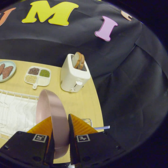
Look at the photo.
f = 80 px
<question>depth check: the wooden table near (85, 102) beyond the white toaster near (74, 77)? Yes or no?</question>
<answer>Yes.</answer>
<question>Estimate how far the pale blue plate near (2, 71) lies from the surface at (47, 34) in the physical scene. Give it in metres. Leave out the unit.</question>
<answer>0.449</answer>
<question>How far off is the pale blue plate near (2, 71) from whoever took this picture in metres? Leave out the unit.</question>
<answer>0.267</answer>
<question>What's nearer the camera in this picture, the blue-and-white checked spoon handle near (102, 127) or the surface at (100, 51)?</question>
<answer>blue-and-white checked spoon handle near (102, 127)</answer>
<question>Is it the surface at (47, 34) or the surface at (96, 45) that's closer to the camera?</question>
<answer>surface at (47, 34)</answer>
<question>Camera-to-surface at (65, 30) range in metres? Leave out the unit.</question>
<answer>0.407</answer>
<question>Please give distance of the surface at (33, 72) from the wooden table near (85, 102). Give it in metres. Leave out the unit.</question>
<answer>0.426</answer>
